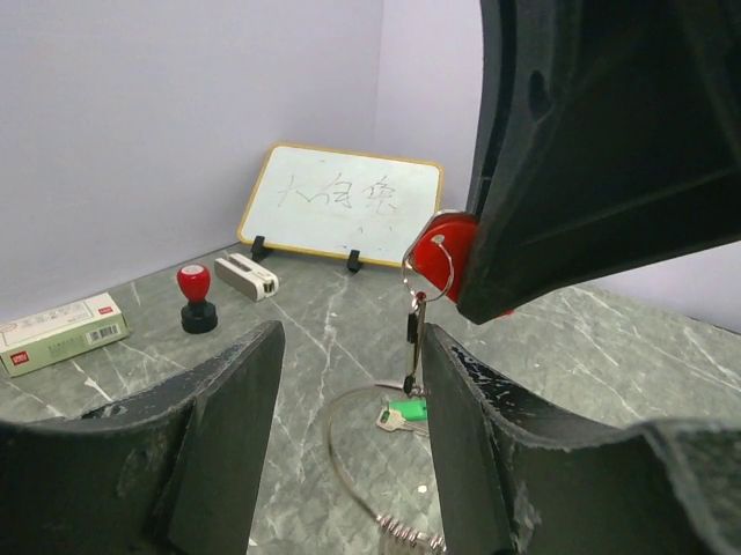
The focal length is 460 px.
gripper to the red key: go left or go right?
right
The black knob, left of the hand or right of it?
left
Teleop check — nudging the hand 10 cm forward, would it still be short of the black knob? Answer yes or no.
yes
